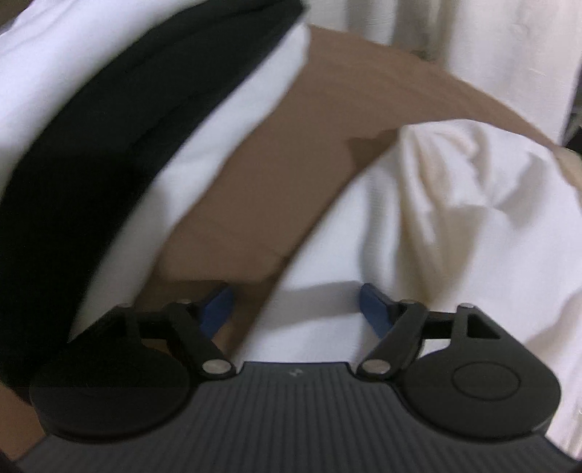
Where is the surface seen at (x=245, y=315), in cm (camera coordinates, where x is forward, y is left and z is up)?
(15.0, 2.9, -4.5)

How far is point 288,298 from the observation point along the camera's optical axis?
14.4cm

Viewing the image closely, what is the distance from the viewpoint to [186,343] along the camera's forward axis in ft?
0.237

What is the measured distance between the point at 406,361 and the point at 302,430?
0.129 ft

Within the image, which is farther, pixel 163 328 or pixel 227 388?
pixel 163 328

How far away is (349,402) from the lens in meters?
0.049

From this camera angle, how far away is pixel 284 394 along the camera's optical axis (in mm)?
53

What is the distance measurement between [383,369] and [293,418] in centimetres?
2.8

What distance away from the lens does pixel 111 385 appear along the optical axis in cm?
4.7

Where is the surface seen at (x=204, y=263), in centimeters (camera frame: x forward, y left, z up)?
(16.0, 5.6, -1.6)

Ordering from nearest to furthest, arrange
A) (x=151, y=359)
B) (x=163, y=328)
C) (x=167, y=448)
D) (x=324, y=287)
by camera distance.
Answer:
(x=167, y=448)
(x=151, y=359)
(x=163, y=328)
(x=324, y=287)

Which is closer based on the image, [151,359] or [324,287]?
[151,359]

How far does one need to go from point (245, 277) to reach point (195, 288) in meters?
0.032

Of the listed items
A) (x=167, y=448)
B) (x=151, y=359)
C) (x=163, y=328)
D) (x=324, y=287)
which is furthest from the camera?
(x=324, y=287)

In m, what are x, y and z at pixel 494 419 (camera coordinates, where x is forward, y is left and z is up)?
(0.035, -0.042, -0.038)

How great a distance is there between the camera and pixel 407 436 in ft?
0.126

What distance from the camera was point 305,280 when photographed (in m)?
0.147

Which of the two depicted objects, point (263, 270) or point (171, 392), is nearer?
point (171, 392)

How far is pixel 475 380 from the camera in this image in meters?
0.049

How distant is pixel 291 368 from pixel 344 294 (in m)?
0.085

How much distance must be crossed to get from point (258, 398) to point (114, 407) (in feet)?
0.111

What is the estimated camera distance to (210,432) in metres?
0.040
